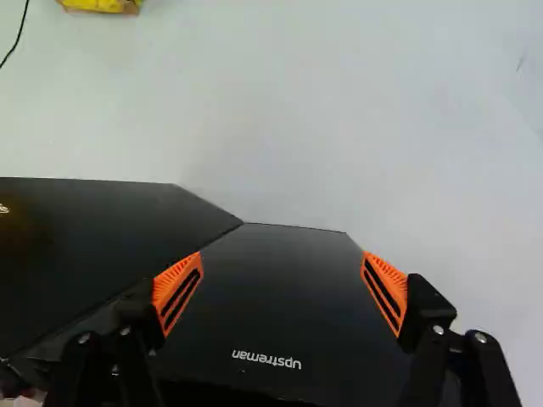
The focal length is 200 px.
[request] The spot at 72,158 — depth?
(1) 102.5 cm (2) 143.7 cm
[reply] (1) 102.5 cm
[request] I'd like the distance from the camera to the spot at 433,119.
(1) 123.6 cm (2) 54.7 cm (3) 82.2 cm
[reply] (3) 82.2 cm
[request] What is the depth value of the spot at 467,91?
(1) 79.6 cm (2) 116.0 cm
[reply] (1) 79.6 cm
